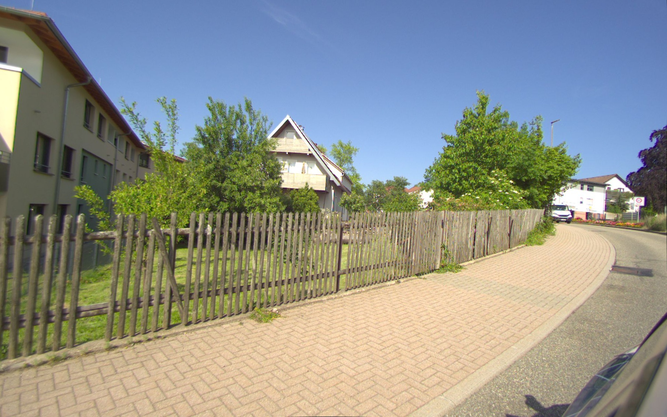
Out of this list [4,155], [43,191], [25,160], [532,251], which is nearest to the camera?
[532,251]

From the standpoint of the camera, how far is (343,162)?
7504cm

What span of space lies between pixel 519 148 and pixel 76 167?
2299cm

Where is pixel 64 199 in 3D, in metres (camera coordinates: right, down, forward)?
(-13.66, -0.25, 17.80)

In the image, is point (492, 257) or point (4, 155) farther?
point (4, 155)

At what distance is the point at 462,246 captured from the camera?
802 cm

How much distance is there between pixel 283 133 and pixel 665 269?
3123 centimetres

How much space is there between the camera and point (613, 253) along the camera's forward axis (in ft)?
34.6

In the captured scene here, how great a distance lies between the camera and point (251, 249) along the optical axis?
4.28m

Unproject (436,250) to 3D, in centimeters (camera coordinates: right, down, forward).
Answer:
(224, 93, 717)

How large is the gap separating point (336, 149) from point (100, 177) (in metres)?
48.3

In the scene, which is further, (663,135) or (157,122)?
(663,135)

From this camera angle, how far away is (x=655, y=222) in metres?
23.7

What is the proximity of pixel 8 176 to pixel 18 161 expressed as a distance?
97 centimetres

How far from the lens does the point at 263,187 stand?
18.2 metres

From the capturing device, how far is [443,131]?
18.0 metres

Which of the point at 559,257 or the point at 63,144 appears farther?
the point at 63,144

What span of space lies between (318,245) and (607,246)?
43.1 ft

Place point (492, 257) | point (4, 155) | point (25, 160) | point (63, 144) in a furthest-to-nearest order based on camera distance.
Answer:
1. point (63, 144)
2. point (25, 160)
3. point (4, 155)
4. point (492, 257)

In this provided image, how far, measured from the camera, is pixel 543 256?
9.51 m

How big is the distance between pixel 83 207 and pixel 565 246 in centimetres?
2573

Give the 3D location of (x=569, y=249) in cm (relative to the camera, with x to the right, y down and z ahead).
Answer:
(786, 141, 1130)

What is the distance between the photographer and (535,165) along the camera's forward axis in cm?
1467
